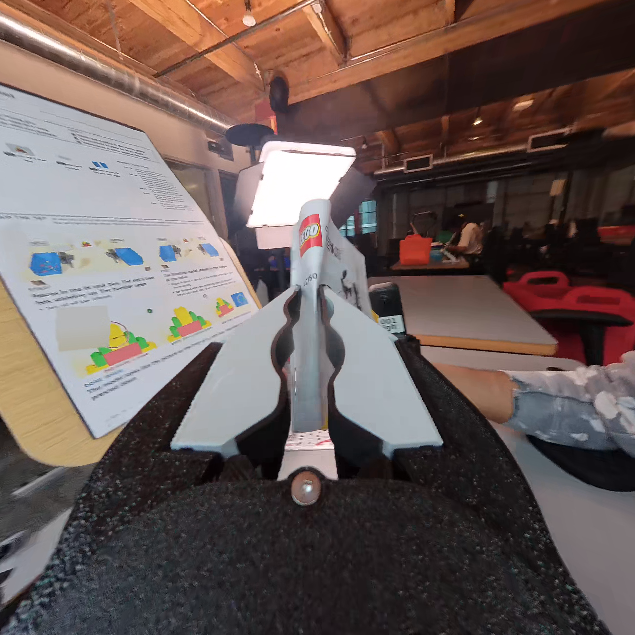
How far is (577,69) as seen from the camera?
2702 mm

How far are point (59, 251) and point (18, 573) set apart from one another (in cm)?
35.5

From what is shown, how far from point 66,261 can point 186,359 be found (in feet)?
0.523

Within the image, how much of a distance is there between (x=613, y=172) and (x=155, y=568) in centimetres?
685.7

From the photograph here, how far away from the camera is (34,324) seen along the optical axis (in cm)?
24.1

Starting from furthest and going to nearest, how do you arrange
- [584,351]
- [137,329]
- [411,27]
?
1. [411,27]
2. [584,351]
3. [137,329]

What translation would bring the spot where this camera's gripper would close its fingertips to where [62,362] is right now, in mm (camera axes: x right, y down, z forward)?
(-235, 56, 92)

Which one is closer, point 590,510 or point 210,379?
point 210,379

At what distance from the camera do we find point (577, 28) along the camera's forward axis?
8.525 feet

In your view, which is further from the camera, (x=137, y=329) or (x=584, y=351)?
(x=584, y=351)

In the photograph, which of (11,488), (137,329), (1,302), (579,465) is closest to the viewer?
(1,302)

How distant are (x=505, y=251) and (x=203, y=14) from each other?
4.495 meters

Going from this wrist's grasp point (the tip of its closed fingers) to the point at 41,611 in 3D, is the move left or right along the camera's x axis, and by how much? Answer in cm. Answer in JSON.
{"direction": "left", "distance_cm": 4.2}

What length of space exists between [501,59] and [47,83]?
4.774 meters

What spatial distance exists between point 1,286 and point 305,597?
345 mm

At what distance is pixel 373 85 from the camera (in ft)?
11.301

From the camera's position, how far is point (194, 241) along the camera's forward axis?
1.405ft

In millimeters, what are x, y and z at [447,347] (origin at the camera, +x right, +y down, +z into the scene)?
(377, 88, 773)

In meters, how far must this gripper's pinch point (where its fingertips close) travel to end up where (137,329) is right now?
0.261

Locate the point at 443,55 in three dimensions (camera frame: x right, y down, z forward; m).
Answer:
(1.454, -3.017, 3.071)

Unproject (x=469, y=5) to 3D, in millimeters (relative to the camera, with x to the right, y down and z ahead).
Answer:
(1606, -3298, 2816)

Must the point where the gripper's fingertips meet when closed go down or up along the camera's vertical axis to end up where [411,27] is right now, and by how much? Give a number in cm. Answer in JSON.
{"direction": "up", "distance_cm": 332.7}

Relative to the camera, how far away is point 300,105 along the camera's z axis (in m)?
3.859

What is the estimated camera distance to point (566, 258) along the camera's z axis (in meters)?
3.843

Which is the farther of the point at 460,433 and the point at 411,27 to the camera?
the point at 411,27

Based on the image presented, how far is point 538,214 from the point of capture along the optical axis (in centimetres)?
499.5

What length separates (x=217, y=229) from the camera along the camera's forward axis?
4.956 metres
